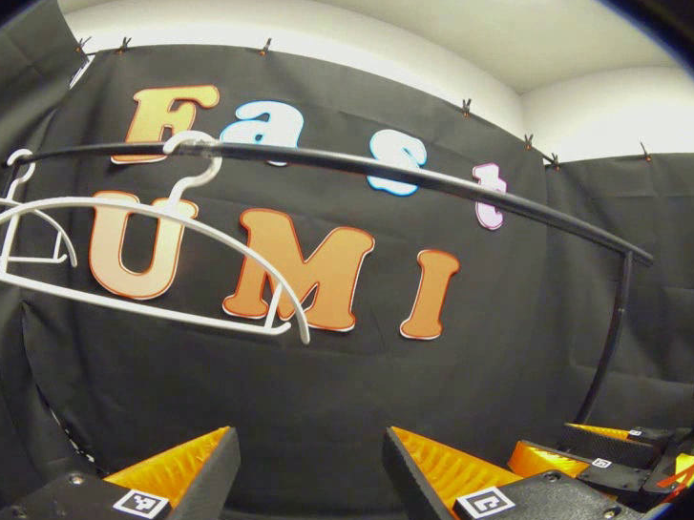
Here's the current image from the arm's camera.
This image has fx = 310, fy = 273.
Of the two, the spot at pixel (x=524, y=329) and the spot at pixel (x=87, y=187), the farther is the spot at pixel (x=524, y=329).
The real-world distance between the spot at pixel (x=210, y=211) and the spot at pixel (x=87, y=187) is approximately 371 millimeters.
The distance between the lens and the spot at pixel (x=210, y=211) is 661 millimeters.
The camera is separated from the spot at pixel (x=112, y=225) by 582 millimeters.
